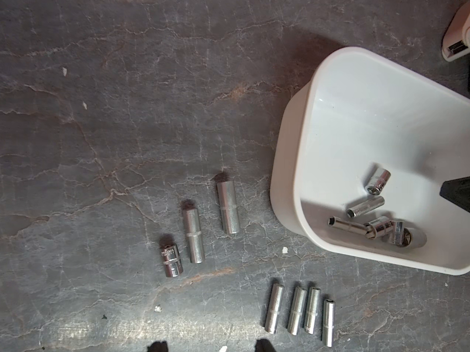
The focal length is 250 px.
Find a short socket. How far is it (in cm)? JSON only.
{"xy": [169, 252], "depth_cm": 22.4}
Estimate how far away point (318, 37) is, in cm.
27.3
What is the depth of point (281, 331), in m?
0.272
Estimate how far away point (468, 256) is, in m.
0.255
